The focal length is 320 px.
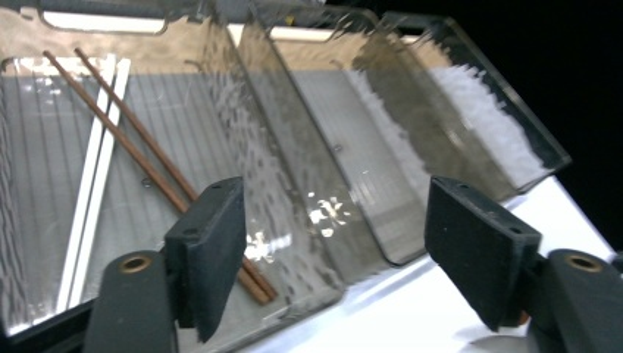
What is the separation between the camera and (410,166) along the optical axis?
1.174 feet

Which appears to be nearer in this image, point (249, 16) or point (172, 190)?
point (172, 190)

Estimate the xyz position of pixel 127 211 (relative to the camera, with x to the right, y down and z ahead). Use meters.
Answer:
(-0.130, 0.024, 0.223)

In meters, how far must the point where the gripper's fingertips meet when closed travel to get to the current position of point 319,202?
0.140

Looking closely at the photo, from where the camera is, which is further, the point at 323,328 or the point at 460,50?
the point at 460,50

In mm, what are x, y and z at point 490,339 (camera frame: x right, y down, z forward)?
(162, 147, 286)

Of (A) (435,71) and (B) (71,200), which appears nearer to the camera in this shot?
(B) (71,200)

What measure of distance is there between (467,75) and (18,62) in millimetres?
512

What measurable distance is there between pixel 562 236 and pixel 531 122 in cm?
17.1

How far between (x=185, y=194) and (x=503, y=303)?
0.731 feet

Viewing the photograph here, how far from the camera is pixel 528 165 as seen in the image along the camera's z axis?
1.407 ft

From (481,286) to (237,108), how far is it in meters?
0.224

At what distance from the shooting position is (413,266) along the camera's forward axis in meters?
0.310

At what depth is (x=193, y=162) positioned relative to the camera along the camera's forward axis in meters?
0.263

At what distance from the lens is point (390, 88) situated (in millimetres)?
365

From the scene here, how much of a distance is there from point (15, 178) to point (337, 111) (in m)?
0.288

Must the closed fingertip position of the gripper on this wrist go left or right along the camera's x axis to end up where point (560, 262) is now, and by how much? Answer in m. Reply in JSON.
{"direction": "right", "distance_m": 0.040}

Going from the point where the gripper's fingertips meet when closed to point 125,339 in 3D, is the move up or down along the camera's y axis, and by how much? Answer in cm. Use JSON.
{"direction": "down", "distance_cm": 1.7}

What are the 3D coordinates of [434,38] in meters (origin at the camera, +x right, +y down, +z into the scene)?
(0.188, -0.211, 0.485)

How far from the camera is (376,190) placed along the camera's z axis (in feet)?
1.101

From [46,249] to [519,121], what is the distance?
1.696ft

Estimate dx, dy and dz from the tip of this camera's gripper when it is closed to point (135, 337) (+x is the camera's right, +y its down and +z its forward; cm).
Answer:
(-3.6, 1.7, -6.6)

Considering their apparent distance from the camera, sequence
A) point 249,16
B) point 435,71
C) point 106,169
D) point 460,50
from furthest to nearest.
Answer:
1. point 435,71
2. point 460,50
3. point 249,16
4. point 106,169

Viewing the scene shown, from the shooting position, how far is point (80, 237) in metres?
0.199

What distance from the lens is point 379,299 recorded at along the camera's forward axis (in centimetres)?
27.8

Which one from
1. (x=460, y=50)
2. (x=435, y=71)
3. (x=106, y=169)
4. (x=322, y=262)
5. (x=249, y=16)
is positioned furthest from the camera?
(x=435, y=71)

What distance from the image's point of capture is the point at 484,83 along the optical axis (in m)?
0.454
